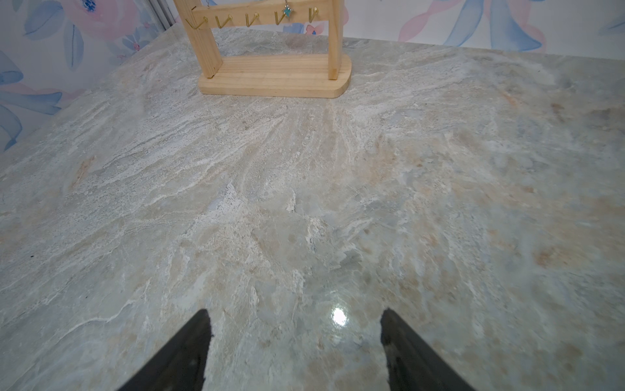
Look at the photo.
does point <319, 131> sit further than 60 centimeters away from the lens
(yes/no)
no
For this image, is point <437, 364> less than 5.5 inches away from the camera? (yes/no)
yes
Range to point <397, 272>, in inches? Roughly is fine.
7 inches
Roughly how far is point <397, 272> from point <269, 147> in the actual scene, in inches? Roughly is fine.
8 inches
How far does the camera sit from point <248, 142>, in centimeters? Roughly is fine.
30 centimeters
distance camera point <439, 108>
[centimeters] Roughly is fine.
28 centimeters
